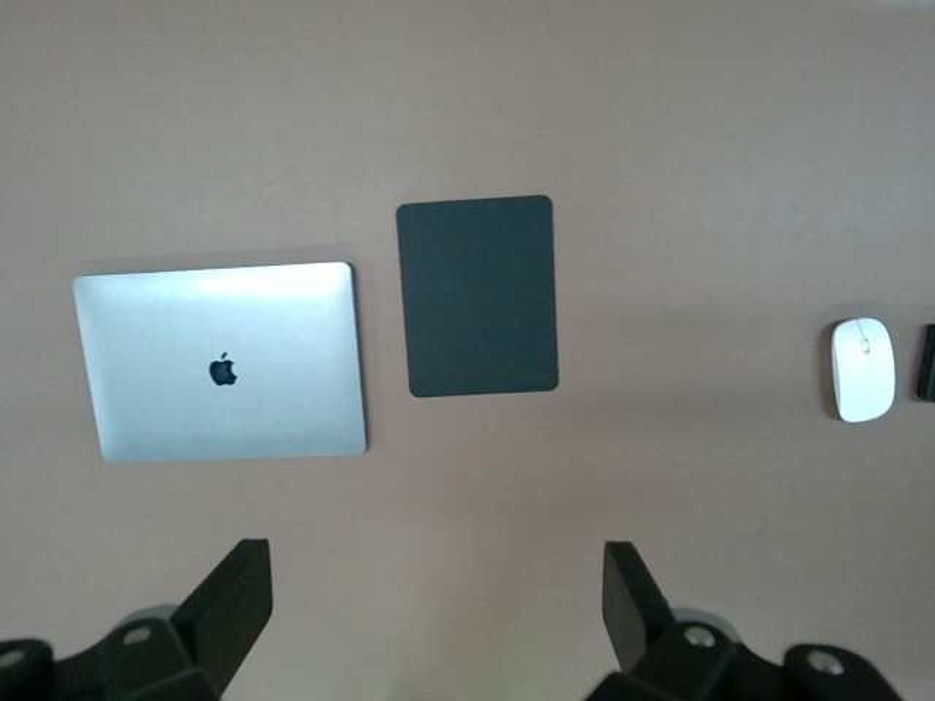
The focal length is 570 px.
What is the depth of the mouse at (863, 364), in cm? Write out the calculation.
Real span: about 11.2 cm
Opposite edges: (859, 318), (868, 420)
Apparent span = sqrt((868 - 859)^2 + (420 - 318)^2) = 102 px
Depth = focal length * real span / apparent span = 570 * 11.2 / 102 = 62.6 cm
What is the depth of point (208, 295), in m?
0.60
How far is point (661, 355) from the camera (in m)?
0.62
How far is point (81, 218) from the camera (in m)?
0.60
